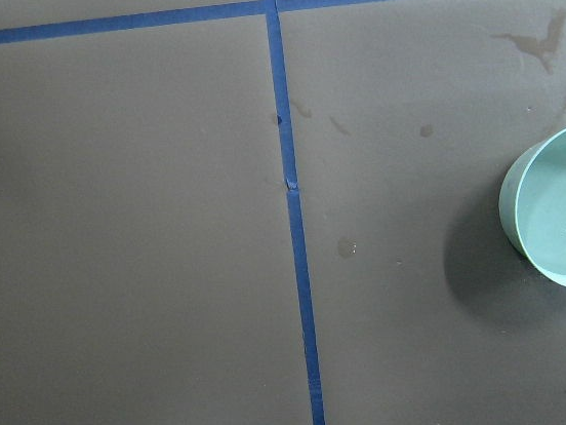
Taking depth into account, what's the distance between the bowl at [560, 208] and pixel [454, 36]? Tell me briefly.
The distance from the bowl at [560, 208] to pixel [454, 36] is 154 millimetres.

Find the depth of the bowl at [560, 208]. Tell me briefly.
From the viewpoint of this photo, the bowl at [560, 208] is 369 millimetres away.

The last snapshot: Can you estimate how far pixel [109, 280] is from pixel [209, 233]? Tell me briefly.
The direct distance between pixel [209, 233] and pixel [109, 280] works out to 84 millimetres.

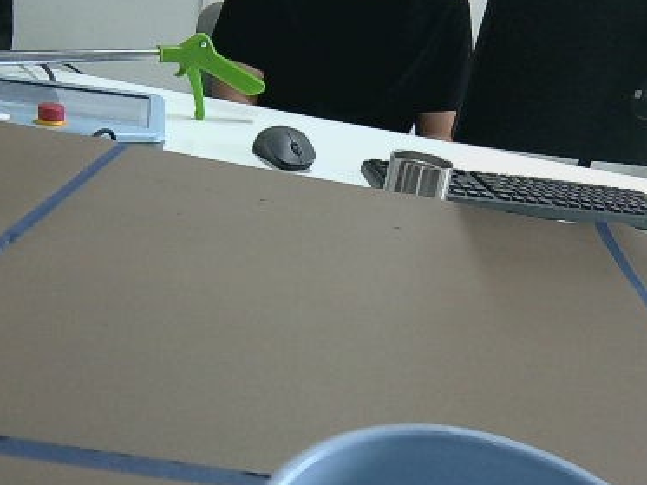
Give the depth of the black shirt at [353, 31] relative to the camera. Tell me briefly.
The camera sees the black shirt at [353, 31] at a depth of 1484 millimetres.

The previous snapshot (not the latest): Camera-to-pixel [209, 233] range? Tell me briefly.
The z-distance from the camera to pixel [209, 233] is 360 millimetres.

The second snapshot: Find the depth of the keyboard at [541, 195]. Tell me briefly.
The keyboard at [541, 195] lies at roughly 1061 millimetres from the camera.

